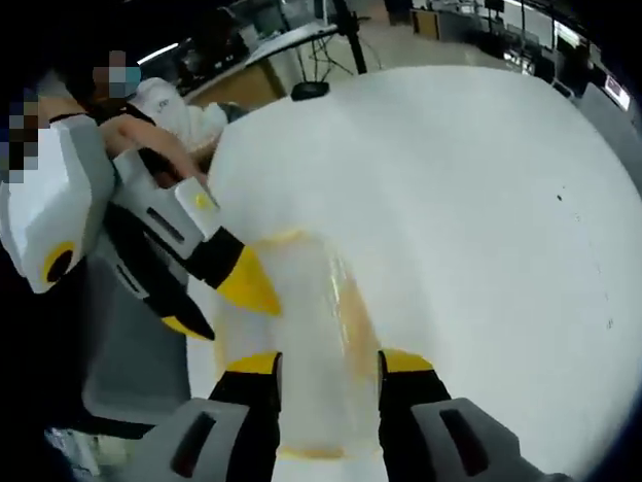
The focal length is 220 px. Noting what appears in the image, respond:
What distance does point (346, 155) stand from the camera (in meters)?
0.309

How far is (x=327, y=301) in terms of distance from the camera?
8.67 inches

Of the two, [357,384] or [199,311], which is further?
[357,384]

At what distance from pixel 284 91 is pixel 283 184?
1.929m

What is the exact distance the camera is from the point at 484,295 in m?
0.169

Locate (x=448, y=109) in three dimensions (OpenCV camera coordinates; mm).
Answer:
(234, -249, 302)

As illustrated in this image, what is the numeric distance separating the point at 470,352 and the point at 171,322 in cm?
26.1

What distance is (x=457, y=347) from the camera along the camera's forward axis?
157mm

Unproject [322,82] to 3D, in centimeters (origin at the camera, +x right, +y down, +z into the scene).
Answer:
(0.0, -38.9, 43.4)

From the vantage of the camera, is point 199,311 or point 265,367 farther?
point 199,311

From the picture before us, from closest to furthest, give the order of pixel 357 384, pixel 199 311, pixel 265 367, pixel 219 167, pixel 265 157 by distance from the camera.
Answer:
pixel 265 367 → pixel 199 311 → pixel 357 384 → pixel 265 157 → pixel 219 167

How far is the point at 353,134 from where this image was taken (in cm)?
32.8

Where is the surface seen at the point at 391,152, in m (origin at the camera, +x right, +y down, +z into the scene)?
(0.101, -0.128, 0.286)

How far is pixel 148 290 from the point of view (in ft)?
0.375

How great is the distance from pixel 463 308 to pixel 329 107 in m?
0.428

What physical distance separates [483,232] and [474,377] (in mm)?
156

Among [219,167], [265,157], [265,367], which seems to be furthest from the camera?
[219,167]

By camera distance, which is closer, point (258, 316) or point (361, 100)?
point (258, 316)

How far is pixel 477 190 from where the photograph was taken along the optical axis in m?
0.219

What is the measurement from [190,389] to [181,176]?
0.970 feet

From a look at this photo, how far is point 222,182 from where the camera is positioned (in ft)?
1.252

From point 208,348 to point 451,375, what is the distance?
28.7cm

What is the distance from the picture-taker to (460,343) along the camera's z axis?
158 millimetres
